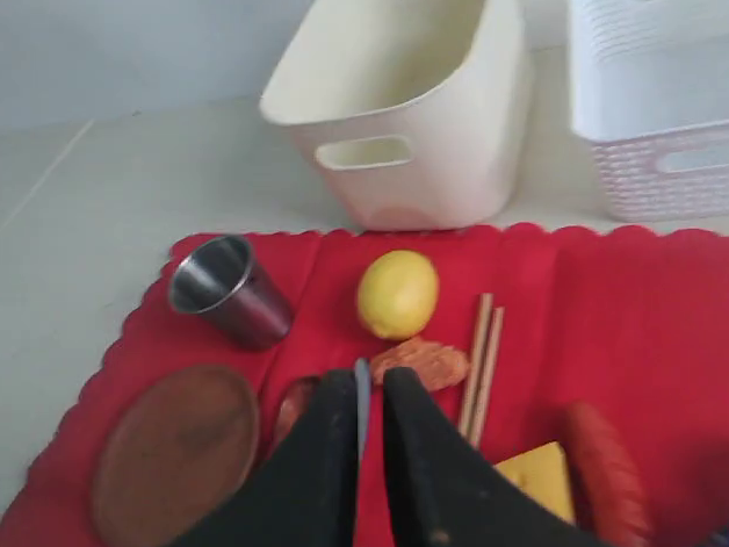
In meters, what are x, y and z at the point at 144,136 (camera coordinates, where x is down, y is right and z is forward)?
(-0.207, -0.331, 0.859)

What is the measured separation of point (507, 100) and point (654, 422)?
0.831ft

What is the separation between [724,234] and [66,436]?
1.798 feet

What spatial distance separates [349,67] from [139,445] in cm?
38.2

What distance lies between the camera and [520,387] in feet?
1.213

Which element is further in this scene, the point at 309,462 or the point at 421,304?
the point at 421,304

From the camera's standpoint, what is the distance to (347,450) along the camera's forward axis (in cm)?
9.7

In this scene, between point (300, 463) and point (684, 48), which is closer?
point (300, 463)

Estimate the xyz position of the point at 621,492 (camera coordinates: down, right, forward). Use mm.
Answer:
(107, 126, 288)

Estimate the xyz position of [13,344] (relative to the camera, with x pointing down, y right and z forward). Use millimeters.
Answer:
(80, -399, 658)

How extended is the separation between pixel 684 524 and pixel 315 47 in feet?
1.422

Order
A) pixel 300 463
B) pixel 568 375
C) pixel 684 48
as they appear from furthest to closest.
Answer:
pixel 684 48 → pixel 568 375 → pixel 300 463

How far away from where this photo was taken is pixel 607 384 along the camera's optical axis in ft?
1.140

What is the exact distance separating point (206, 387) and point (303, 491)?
42.1 cm

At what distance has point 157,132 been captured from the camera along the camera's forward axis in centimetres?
85.0

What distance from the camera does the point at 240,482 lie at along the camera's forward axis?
0.404 meters

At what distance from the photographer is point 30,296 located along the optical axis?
0.706m

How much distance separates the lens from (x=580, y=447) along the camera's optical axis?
1.022 feet

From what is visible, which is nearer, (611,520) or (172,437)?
(611,520)

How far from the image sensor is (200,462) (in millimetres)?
433

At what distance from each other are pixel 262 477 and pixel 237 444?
37.1 cm

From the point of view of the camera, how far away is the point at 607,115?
0.477 m

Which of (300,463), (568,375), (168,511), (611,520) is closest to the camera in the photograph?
(300,463)
